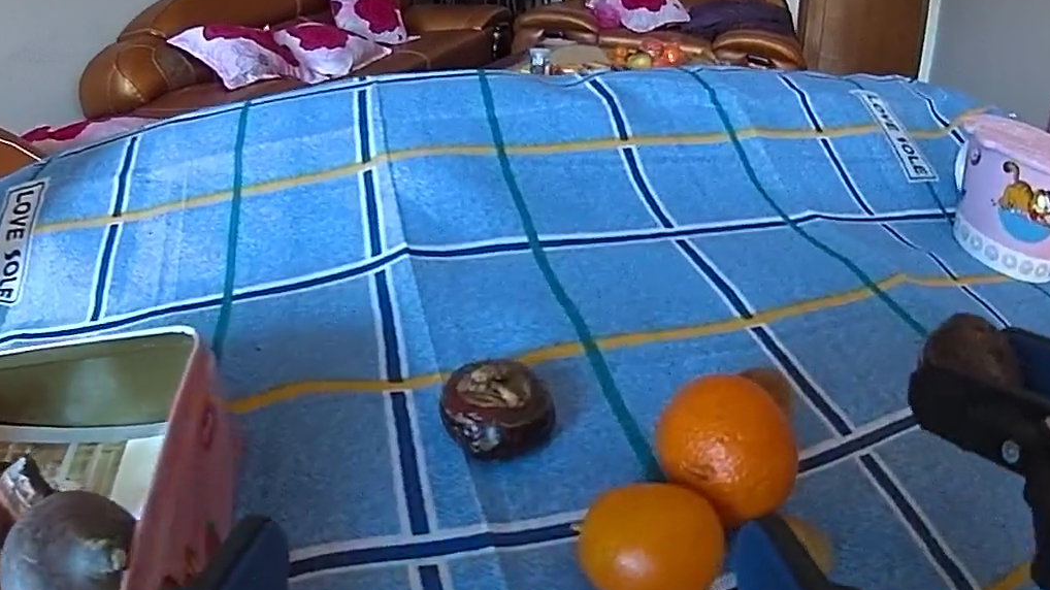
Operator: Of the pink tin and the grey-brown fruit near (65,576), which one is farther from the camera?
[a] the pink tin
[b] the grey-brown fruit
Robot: [a] the pink tin
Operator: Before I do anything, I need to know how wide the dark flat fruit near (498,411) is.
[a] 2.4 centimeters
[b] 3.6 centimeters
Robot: [b] 3.6 centimeters
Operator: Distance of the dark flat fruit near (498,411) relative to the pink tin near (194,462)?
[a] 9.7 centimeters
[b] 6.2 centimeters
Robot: [a] 9.7 centimeters
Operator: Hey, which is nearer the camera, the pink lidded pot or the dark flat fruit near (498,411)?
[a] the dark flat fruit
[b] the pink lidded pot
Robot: [a] the dark flat fruit
